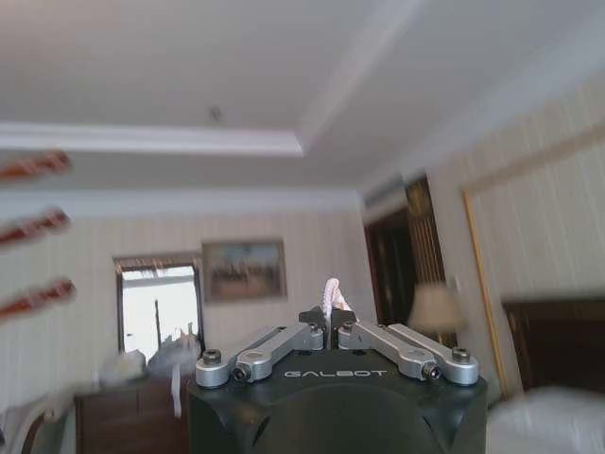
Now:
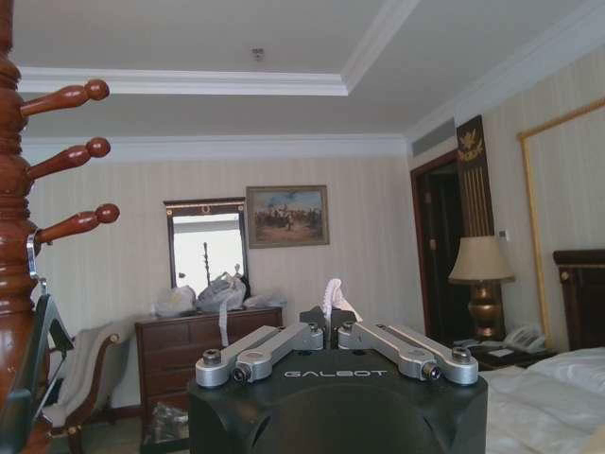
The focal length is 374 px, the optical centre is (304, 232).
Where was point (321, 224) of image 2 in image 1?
[279, 278]
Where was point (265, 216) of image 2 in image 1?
[220, 271]
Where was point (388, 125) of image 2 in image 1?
[341, 180]
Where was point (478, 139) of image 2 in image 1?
[425, 194]
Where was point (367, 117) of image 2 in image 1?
[321, 173]
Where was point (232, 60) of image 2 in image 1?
[189, 119]
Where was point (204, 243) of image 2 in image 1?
[155, 301]
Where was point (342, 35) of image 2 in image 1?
[296, 99]
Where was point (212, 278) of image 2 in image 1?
[163, 339]
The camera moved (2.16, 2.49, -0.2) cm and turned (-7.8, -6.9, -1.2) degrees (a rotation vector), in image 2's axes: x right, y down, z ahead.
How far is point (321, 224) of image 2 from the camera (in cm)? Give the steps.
Match in image 1: (279, 278)
Lens distortion: small
Without the rotation = (279, 278) rotated by (7.8, 6.9, 1.2) degrees = (324, 227)
Parallax in x = 324 - 321 = 3 px, too small to triangulate
Estimated depth ~ 380.7 cm
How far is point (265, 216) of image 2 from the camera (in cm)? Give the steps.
Match in image 1: (220, 271)
Lens distortion: small
Without the rotation = (220, 271) rotated by (7.8, 6.9, 1.2) degrees = (266, 218)
Parallax in y = 218 - 216 = 2 px, too small to triangulate
Estimated depth ~ 368.1 cm
